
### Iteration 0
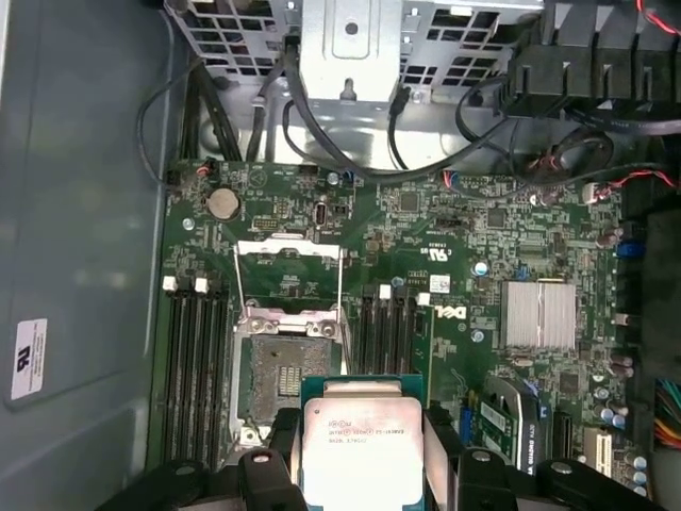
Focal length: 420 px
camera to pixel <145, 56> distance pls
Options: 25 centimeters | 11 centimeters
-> 25 centimeters
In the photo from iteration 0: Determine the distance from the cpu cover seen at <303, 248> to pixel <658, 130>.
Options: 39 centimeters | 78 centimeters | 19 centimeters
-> 19 centimeters

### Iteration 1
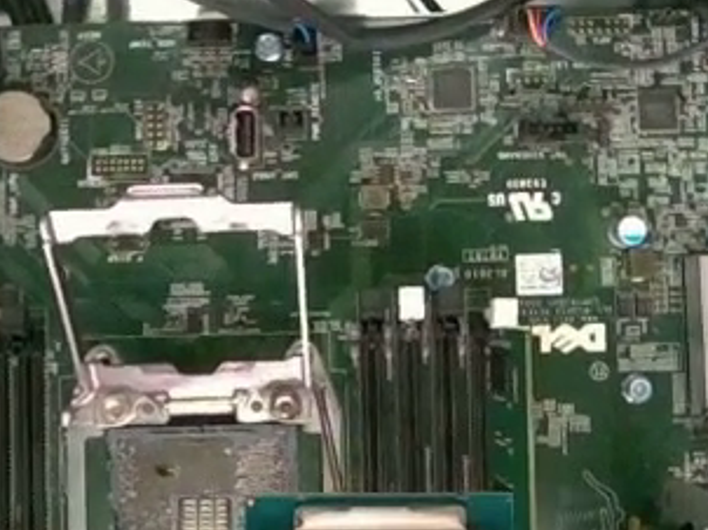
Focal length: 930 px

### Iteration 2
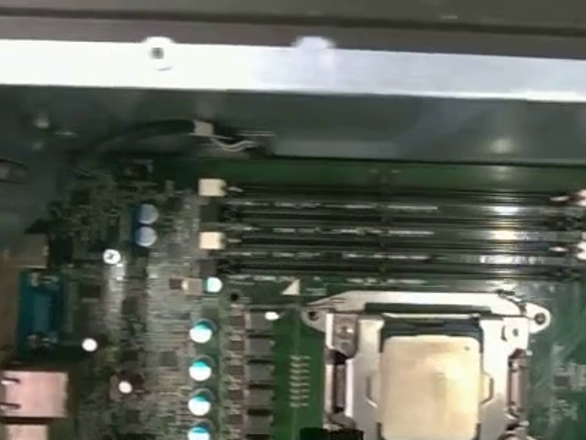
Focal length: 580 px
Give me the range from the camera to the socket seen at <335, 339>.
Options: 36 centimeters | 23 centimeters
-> 23 centimeters
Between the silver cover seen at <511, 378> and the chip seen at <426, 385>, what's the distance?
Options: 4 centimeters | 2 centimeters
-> 4 centimeters
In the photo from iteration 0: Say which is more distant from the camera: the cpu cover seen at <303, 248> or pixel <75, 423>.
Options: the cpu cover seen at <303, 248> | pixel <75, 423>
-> the cpu cover seen at <303, 248>
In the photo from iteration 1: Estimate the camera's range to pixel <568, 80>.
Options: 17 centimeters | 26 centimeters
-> 26 centimeters
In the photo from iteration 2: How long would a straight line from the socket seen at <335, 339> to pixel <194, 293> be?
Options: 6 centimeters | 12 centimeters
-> 6 centimeters
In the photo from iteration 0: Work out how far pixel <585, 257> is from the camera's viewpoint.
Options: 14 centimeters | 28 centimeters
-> 28 centimeters
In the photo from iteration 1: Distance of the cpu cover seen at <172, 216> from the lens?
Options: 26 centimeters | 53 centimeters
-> 26 centimeters
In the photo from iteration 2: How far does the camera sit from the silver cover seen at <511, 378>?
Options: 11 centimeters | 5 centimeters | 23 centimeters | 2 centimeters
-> 23 centimeters
